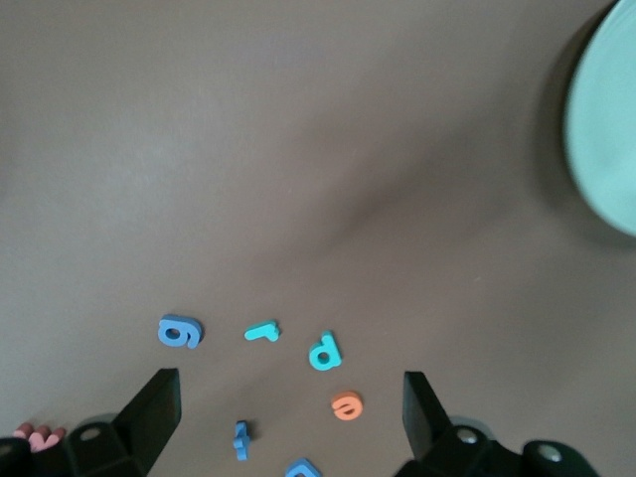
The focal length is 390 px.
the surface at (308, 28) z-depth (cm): 25.6
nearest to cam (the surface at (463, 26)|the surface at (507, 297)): surface at (463, 26)
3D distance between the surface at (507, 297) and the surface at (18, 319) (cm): 40.1
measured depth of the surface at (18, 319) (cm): 30.5
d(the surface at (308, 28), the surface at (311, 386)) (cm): 28.3
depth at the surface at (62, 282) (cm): 29.9
